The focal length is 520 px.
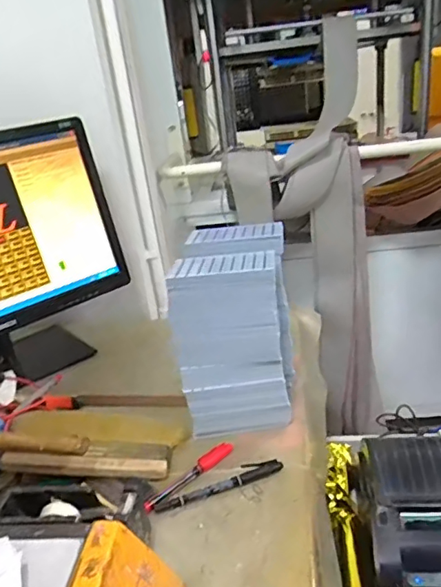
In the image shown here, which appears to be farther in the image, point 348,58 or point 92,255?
point 348,58

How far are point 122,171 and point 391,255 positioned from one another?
32.20 inches

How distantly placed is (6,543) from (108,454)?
0.660ft

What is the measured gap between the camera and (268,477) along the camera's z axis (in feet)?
1.771

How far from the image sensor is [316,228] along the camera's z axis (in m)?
1.156

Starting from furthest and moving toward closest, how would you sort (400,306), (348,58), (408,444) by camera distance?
(400,306)
(348,58)
(408,444)

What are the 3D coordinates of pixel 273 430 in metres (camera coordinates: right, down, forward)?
(0.064, 0.163, 0.608)

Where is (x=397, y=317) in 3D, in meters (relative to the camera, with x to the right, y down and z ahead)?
(0.534, 0.074, 1.547)

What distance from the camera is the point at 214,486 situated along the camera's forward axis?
20.87 inches

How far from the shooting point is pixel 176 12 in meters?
1.794

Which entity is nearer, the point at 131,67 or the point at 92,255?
the point at 92,255

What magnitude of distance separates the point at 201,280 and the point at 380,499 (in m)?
0.364

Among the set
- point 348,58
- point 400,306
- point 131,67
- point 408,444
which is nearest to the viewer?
point 408,444

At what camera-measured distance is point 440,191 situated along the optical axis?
1171mm

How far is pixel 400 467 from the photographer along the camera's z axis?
68.3 centimetres

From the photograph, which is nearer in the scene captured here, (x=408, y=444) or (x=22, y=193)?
(x=408, y=444)

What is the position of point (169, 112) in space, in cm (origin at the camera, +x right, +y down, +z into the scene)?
(-12.3, -43.4, 128.7)

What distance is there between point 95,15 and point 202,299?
0.570 metres

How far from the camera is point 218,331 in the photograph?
569mm

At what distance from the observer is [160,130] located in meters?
1.298

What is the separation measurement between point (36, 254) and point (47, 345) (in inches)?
7.01

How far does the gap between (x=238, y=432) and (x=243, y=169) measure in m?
0.647

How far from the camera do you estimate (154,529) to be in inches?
19.38
